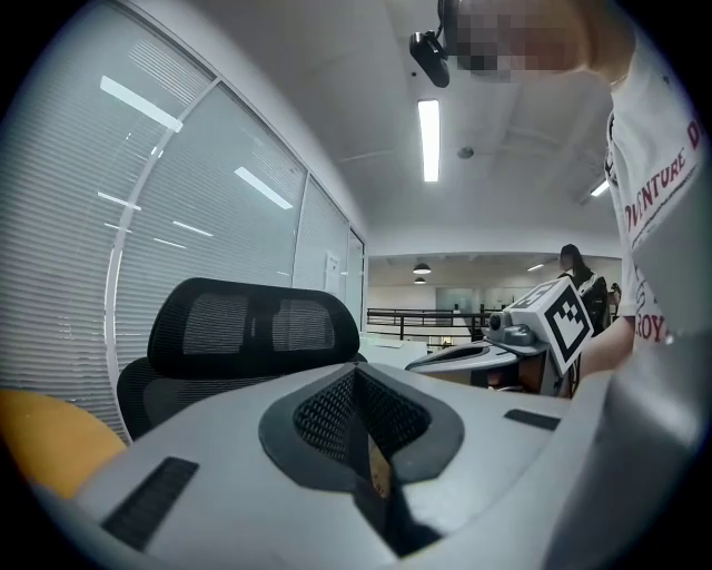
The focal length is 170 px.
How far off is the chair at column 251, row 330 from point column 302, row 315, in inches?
I'd say 3.9 in.

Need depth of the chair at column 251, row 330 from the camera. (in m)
I'd estimate 0.269 m.

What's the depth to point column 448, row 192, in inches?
That's 110.4 in.

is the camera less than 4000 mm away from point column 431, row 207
yes

